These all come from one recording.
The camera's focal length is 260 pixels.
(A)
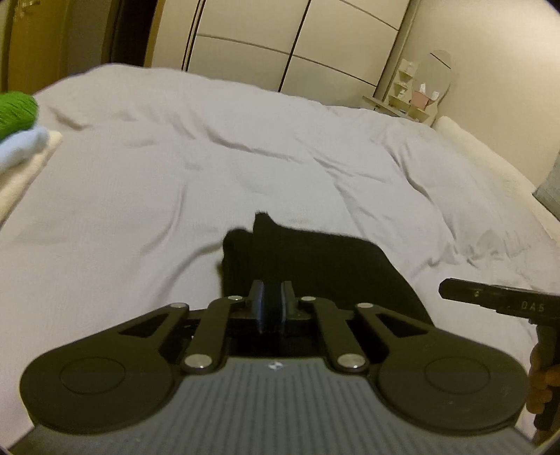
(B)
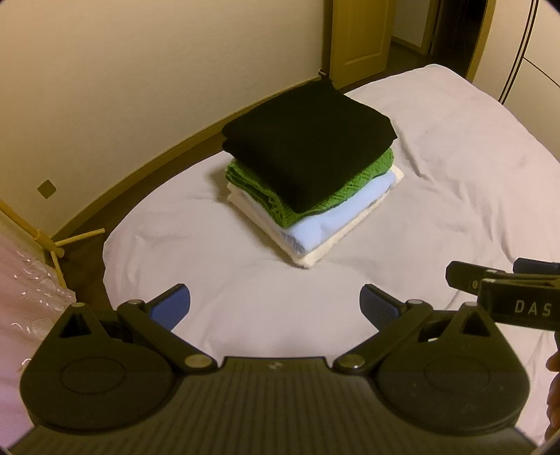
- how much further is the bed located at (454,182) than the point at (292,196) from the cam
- 14.6 cm.
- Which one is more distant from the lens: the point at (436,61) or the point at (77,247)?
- The point at (436,61).
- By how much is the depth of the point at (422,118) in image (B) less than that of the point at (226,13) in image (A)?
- 79.1 cm.
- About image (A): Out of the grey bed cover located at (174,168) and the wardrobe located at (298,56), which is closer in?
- The grey bed cover.
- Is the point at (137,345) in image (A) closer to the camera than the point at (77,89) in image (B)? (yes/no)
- Yes.
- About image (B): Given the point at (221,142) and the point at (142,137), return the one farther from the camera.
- The point at (221,142).
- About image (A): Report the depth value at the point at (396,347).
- 6.2 cm.
